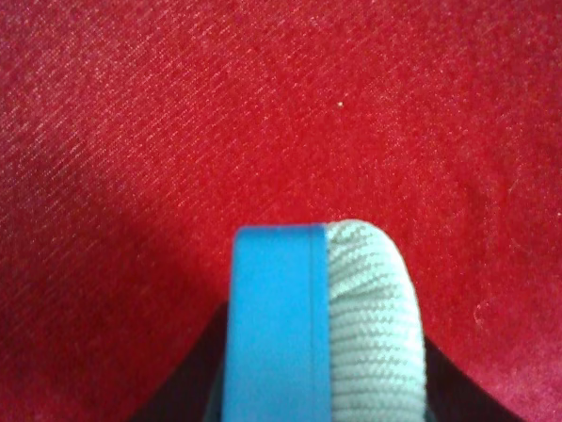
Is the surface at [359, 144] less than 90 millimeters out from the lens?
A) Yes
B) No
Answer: B)
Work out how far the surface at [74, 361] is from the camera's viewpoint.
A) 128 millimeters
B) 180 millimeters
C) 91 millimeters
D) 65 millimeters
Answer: B)
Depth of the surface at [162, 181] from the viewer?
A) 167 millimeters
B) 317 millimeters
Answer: A)
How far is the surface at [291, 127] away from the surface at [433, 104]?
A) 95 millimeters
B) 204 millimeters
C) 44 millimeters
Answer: C)
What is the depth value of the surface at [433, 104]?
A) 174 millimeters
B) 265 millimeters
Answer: A)
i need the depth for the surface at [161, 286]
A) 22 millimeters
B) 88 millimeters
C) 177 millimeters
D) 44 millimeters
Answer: C)
